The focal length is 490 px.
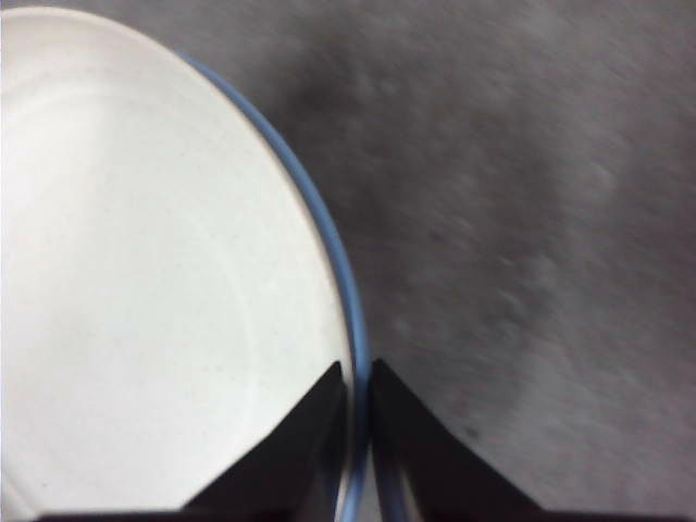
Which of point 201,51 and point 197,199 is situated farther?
point 201,51

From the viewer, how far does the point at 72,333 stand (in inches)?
6.86

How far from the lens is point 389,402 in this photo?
0.098 meters

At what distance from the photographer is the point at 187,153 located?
15.5cm

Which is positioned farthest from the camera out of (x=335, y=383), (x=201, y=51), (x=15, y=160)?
(x=201, y=51)

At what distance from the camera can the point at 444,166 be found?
23.3cm

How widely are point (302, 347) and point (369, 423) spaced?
3.9cm

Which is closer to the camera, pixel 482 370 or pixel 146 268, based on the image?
pixel 146 268

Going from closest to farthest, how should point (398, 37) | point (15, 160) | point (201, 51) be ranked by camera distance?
point (15, 160) < point (398, 37) < point (201, 51)

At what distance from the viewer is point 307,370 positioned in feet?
0.470

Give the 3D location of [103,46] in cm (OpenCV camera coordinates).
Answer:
(-8.1, -6.8, 15.7)

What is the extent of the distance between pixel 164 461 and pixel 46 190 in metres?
0.103

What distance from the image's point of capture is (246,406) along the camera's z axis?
152 mm

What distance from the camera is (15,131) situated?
0.177m

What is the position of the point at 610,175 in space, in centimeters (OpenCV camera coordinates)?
(10.5, -3.5, 20.4)

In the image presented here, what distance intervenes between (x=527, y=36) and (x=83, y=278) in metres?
0.215

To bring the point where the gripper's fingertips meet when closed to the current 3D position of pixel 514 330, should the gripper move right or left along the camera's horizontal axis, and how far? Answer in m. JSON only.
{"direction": "right", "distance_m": 0.066}

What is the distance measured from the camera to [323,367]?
0.141 meters

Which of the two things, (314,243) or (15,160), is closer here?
(314,243)

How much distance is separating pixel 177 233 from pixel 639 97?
0.628ft

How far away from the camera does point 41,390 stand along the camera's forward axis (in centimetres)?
18.0

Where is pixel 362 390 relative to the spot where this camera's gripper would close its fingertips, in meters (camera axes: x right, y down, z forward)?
(0.000, 0.001, -0.011)

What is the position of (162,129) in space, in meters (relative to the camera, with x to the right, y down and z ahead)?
(-0.062, -0.041, 0.157)

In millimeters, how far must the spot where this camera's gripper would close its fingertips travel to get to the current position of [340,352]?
8

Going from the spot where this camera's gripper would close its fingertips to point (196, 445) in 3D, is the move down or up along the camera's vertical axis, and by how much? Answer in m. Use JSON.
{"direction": "down", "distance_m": 0.030}

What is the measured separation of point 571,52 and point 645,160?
6.0 cm

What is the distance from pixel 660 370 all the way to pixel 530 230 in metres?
0.073
